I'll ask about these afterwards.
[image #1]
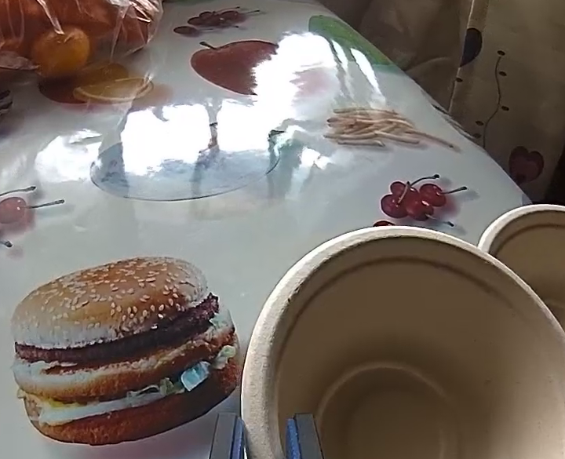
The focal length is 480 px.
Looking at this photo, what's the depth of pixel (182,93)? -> 12.5 inches.
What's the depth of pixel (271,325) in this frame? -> 5.1 inches.
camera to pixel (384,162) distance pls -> 12.1 inches.
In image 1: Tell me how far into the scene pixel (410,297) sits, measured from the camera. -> 6.6 inches.
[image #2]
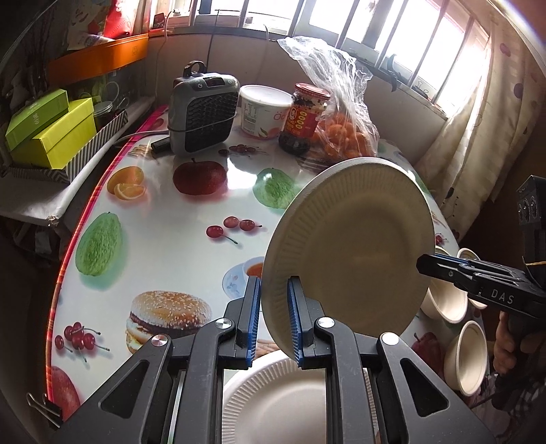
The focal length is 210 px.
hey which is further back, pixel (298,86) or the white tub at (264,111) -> The white tub at (264,111).
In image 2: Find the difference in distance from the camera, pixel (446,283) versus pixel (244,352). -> 7.6 inches.
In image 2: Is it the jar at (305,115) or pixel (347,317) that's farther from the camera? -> The jar at (305,115).
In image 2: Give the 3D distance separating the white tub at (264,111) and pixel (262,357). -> 14.9 inches.
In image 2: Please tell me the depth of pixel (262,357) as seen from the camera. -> 5.9 inches.
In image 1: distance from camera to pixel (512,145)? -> 19.4 inches.
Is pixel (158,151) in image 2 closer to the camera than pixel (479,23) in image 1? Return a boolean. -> True
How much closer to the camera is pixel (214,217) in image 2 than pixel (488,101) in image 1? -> 8.4 inches.
